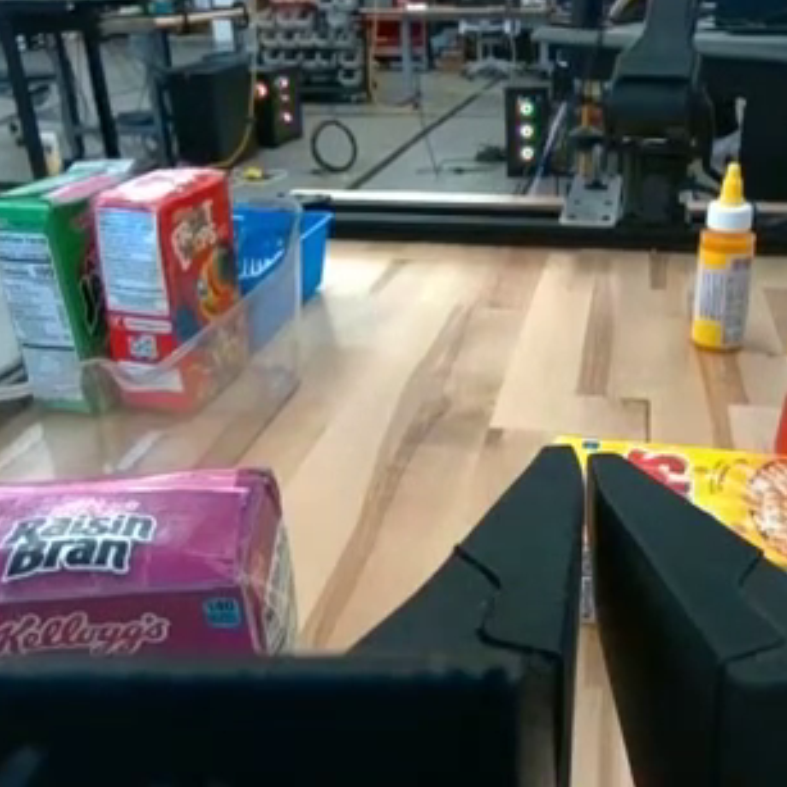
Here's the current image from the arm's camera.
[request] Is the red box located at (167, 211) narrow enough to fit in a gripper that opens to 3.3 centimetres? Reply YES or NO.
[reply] NO
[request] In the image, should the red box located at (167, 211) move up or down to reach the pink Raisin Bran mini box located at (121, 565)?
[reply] down
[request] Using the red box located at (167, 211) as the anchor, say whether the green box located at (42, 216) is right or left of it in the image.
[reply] left
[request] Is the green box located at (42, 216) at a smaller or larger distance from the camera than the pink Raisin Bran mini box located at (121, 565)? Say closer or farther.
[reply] farther
